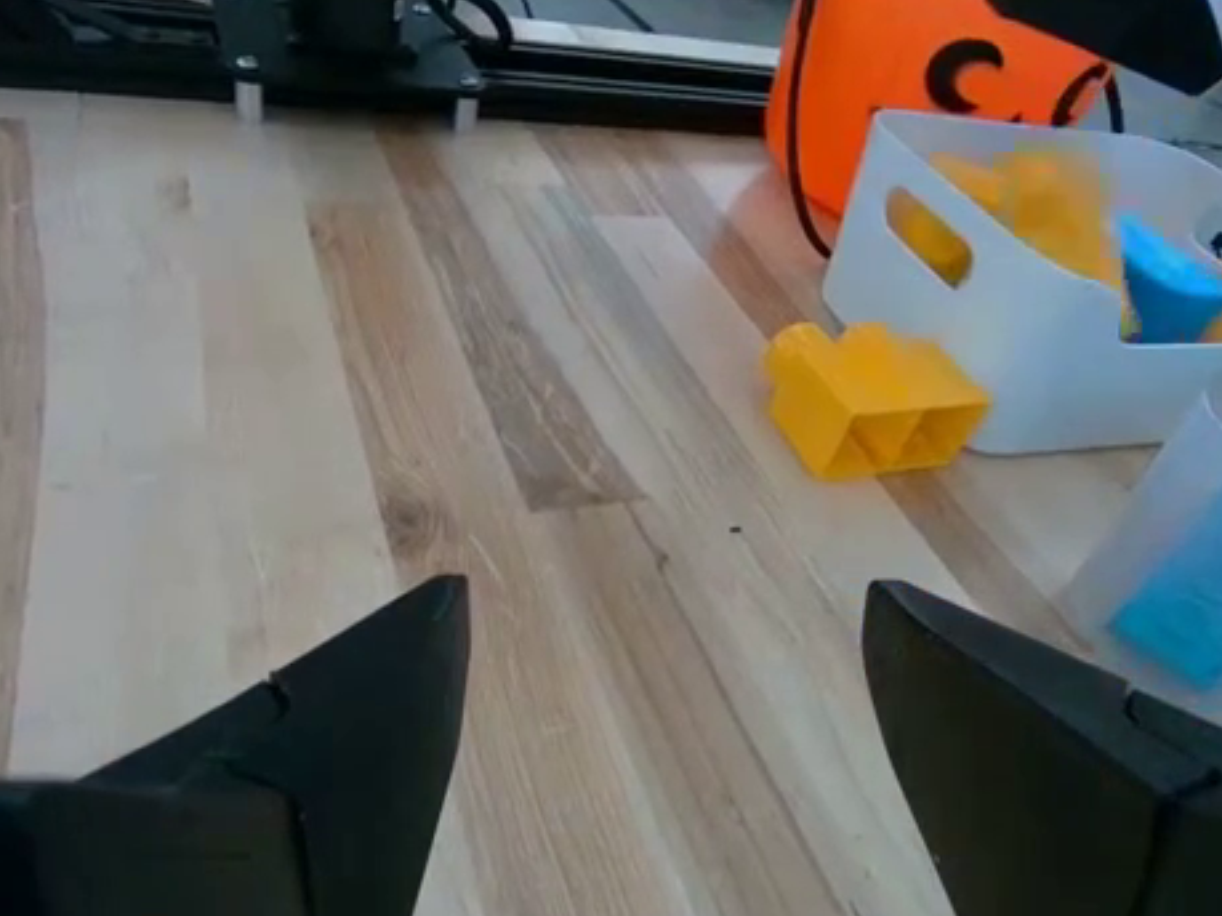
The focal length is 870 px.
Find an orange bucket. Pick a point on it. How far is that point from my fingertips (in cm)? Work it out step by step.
Where the fingertips would meet: at (675, 614), depth ~ 10.9 cm
Orange bucket: at (917, 49), depth ~ 39.5 cm
Ahead = object depth - fingertip depth = 39.5 - 10.9 = 28.6 cm
Right of the fingertips ~ 13.8 cm
Down from the fingertips ~ -20.9 cm
Straight-line distance = sqrt(ahead**2 + right**2 + down**2) = sqrt(28.6**2 + 13.8**2 + (-20.9)**2) = 38.0 cm
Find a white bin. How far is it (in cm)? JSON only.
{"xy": [1087, 392], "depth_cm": 31.9}
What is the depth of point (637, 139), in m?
0.502
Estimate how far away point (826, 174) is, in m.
0.452
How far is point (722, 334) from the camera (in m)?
0.365
